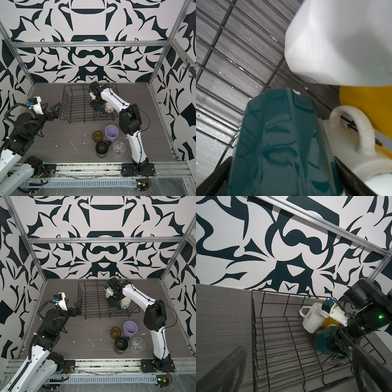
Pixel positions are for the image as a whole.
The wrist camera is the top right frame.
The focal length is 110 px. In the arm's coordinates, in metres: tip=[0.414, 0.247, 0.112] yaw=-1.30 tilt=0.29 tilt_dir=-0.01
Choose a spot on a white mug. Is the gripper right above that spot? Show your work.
White mug: at (353, 42)
Going straight down, the gripper lands at: (276, 120)
Offset right in the image ≈ 0.031 m
Offset up in the image ≈ 0.082 m
Image right, in the arm's axes = (cos(yaw), sin(yaw)) = (cos(-1.30), sin(-1.30)) = (0.267, -0.964)
Image up, in the arm's axes = (-sin(yaw), cos(yaw)) = (0.964, 0.267)
Move = offset right * image right + offset up * image up = 0.031 * (0.267, -0.964) + 0.082 * (0.964, 0.267) = (0.087, -0.008) m
Goal = tip + move = (0.414, 0.247) + (0.087, -0.008) = (0.501, 0.239) m
Length of the move = sqrt(0.087^2 + (-0.008)^2) = 0.087 m
Lined up (within 0.02 m)? 0.087 >= 0.02, so no
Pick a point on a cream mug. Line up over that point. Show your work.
Cream mug: at (361, 135)
Going straight down, the gripper lands at: (276, 120)
Offset right in the image ≈ 0.075 m
Offset up in the image ≈ 0.017 m (as if seen from straight overhead; perspective puts the point's pixel below the landing spot)
Image right, in the arm's axes = (cos(yaw), sin(yaw)) = (cos(-1.30), sin(-1.30)) = (0.267, -0.964)
Image up, in the arm's axes = (-sin(yaw), cos(yaw)) = (0.964, 0.267)
Move = offset right * image right + offset up * image up = 0.075 * (0.267, -0.964) + 0.017 * (0.964, 0.267) = (0.036, -0.068) m
Goal = tip + move = (0.414, 0.247) + (0.036, -0.068) = (0.450, 0.179) m
Length of the move = sqrt(0.036^2 + (-0.068)^2) = 0.077 m
Lined up before moving (within 0.02 m)? 0.077 >= 0.02, so no
